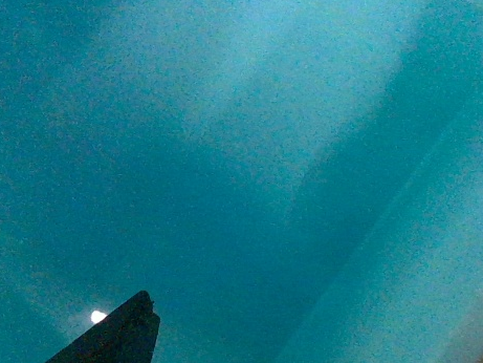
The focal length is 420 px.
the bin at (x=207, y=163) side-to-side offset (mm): left: 41
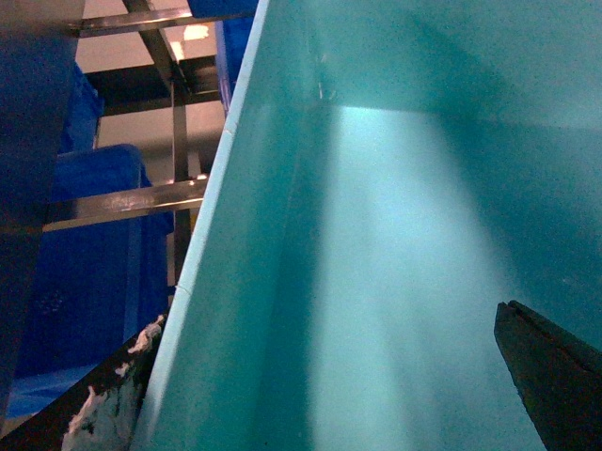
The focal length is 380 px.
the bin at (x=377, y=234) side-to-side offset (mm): right: 30
